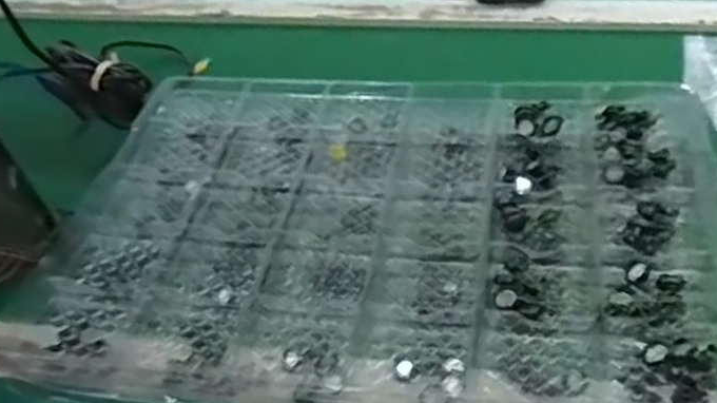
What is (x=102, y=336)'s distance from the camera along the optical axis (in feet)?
1.485

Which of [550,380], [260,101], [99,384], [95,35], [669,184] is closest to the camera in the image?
[550,380]

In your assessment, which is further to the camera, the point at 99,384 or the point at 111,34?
the point at 111,34

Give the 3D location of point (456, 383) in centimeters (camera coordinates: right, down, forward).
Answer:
(5.6, 10.5, 39.7)

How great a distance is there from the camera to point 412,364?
41.1cm

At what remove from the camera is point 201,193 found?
54.8cm

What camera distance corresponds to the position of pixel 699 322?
39.2 centimetres

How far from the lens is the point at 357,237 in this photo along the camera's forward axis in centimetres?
49.7

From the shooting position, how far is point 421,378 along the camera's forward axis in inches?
15.88

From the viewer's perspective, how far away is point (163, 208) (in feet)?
1.771

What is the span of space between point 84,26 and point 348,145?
415 millimetres

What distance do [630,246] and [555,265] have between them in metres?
0.051

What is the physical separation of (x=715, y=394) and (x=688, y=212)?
14.8 centimetres

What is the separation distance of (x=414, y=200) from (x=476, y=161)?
62mm

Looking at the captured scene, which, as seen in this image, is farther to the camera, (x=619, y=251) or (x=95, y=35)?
(x=95, y=35)

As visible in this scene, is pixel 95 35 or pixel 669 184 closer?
pixel 669 184

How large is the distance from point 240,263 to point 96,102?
279 millimetres

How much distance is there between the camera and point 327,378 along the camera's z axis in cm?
41.0

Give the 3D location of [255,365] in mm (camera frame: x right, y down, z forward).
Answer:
(-62, 99, 423)

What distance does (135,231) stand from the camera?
1.715 feet

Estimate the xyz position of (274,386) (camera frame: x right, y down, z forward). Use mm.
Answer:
(-49, 110, 413)

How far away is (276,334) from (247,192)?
0.496 feet

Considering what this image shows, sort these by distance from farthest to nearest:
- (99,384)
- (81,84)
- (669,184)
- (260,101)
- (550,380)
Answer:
(81,84), (260,101), (669,184), (99,384), (550,380)
